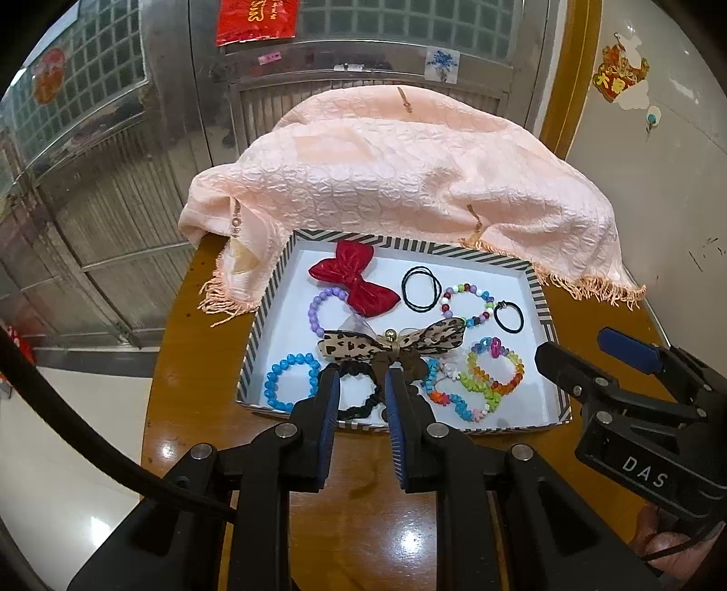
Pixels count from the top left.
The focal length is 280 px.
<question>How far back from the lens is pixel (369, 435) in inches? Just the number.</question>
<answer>9.4</answer>
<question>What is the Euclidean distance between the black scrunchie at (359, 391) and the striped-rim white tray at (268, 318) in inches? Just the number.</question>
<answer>4.8</answer>
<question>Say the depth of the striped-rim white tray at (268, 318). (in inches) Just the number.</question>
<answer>11.3</answer>
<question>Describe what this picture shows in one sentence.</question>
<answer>A black gripper reaches towards a shallow white box of bead bracelets, hair ties and bows on a shiny brown table, with a peach fringed cloth lying behind it.</answer>
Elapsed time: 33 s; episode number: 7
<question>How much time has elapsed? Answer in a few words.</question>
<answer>33 seconds</answer>
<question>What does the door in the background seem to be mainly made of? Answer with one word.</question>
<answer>Metal</answer>
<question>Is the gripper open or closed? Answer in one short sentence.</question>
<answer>The gripper is open, with a gap between its fingers.</answer>
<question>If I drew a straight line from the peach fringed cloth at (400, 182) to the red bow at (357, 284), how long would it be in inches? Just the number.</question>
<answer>5.6</answer>
